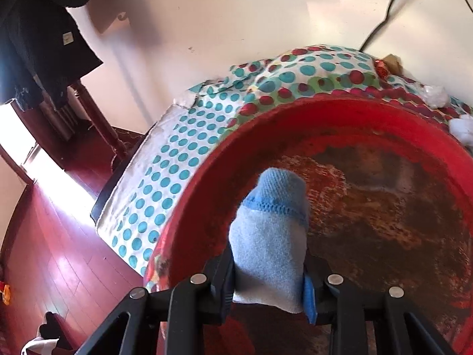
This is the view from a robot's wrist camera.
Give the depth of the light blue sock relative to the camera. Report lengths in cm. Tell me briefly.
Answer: The range from the camera to the light blue sock is 8.6 cm.
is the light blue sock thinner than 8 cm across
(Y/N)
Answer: Y
